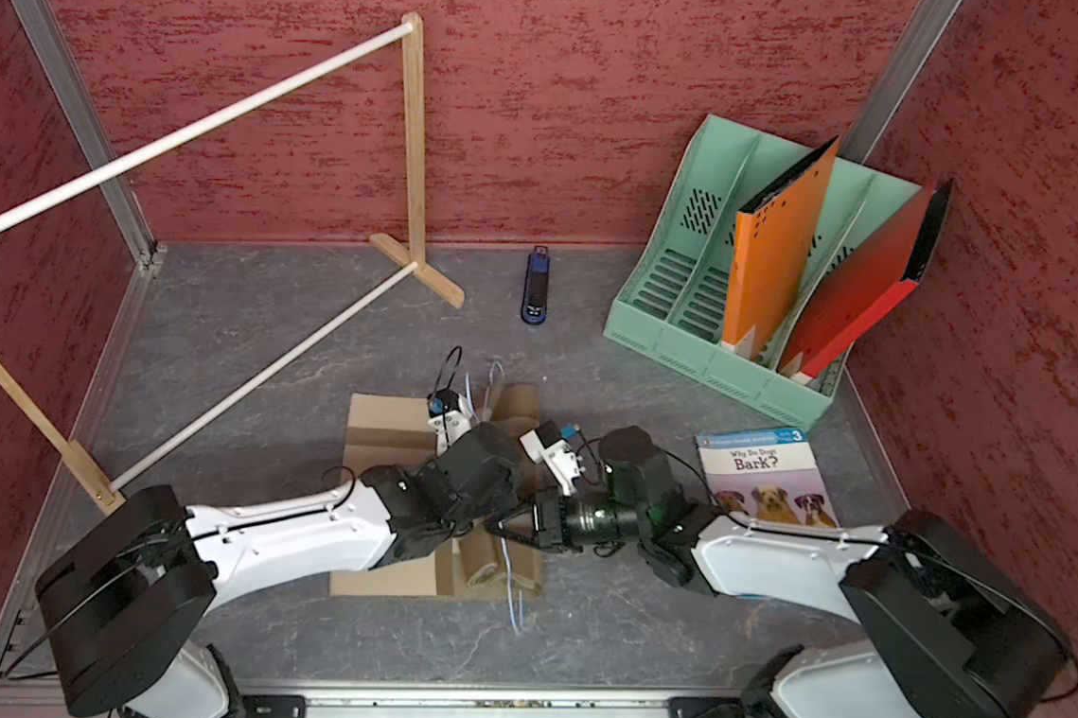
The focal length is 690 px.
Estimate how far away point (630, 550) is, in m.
0.895
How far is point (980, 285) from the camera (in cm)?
86.0
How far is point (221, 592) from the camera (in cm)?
46.2
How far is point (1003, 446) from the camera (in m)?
0.825
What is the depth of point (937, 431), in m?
0.936
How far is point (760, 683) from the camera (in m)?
0.665
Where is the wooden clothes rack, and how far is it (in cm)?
(105, 491), 89.6 cm
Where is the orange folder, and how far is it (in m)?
(770, 242), 0.872 m
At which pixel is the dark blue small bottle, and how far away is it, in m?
(534, 307), 1.120 m
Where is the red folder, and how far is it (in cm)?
(916, 225), 83.6 cm
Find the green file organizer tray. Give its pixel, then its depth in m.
(669, 301), 1.151 m
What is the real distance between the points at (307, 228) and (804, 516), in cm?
90.4
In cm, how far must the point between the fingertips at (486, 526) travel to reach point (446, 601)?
11.8
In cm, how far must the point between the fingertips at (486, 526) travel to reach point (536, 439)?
11.8
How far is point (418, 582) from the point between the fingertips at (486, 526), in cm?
12.2
